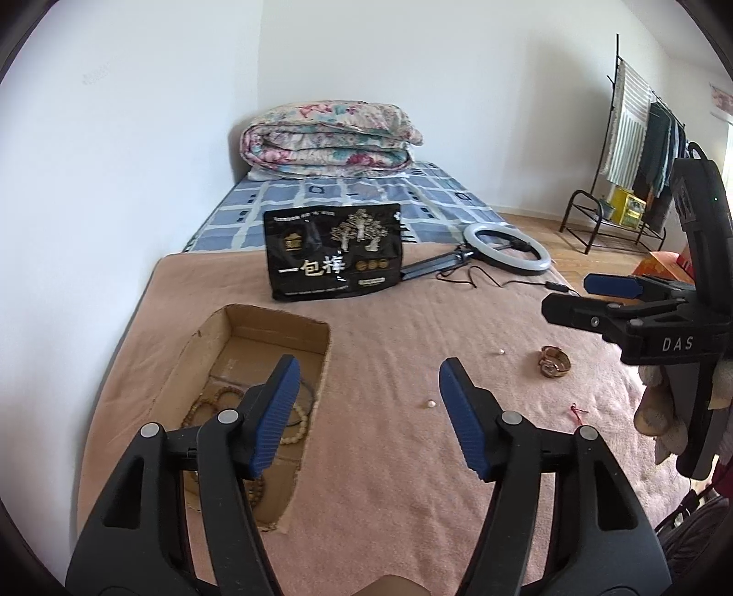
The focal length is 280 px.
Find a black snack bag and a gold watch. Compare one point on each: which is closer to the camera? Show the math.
Black snack bag: at (334, 252), depth ≈ 47.4 cm
Gold watch: at (554, 362), depth ≈ 39.2 cm
Compare the depths: 39.2 < 47.4
Answer: gold watch
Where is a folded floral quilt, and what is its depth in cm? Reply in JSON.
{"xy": [330, 137], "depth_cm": 101.4}
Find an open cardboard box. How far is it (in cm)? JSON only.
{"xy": [275, 318], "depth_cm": 36.7}
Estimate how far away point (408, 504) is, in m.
0.234
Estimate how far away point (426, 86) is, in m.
1.301
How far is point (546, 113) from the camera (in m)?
1.404
